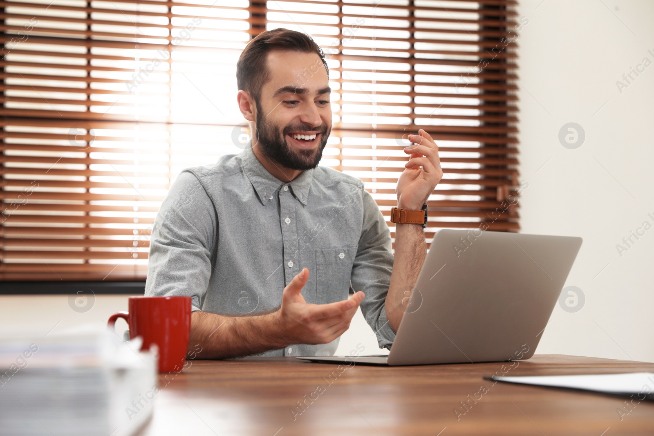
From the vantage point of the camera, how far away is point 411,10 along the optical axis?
2.49 metres

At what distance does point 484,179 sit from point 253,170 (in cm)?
140

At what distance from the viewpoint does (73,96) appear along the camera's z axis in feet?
7.01

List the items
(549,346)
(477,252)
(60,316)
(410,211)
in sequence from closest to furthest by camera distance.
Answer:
(477,252) < (410,211) < (60,316) < (549,346)

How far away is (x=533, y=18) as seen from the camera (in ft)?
8.22

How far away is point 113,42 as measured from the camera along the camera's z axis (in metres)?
2.16

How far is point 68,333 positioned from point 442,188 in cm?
224

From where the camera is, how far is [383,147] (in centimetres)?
238

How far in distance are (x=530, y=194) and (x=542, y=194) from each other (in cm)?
5

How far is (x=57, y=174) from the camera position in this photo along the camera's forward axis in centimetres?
209

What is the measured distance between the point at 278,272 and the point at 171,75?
3.88ft

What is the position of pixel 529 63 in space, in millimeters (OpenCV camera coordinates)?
(942, -719, 2523)

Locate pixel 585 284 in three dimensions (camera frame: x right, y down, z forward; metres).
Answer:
(1.13, 0.29, 2.38)

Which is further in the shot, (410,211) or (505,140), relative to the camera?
(505,140)

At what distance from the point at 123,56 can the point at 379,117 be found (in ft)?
3.57

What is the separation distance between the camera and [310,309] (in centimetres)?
89

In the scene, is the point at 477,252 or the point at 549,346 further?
the point at 549,346

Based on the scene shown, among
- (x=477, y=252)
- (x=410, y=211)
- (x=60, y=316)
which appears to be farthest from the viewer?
(x=60, y=316)

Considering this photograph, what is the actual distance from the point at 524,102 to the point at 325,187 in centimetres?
141

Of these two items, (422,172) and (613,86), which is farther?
(613,86)

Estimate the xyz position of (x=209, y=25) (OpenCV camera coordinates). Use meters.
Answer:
(-0.49, -0.80, 2.27)

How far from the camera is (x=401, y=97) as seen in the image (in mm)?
2438

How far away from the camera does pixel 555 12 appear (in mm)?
2467
